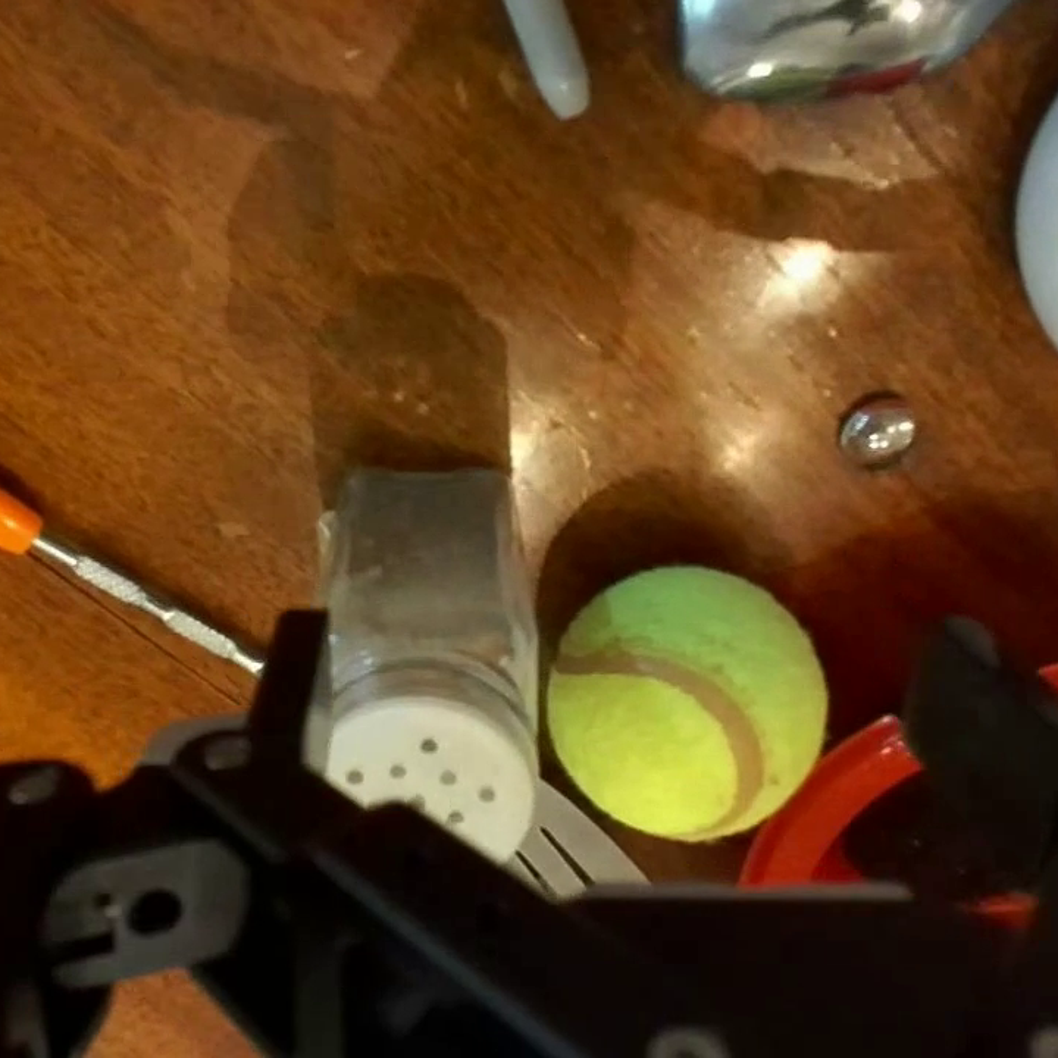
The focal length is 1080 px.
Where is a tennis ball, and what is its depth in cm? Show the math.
Pixel: (688, 695)
Endpoints: (554, 665), (820, 741)
Size in pixels = √((820 - 554)² + (741 - 665)²) = 277 px
Actual size ≈ 6.0 cm
Distance = focal length × actual size / size in pixels = 1080 × 6.0 / 277 = 23.4 cm
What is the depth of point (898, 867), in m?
0.30
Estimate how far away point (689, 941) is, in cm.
9.0
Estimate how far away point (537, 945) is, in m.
0.08
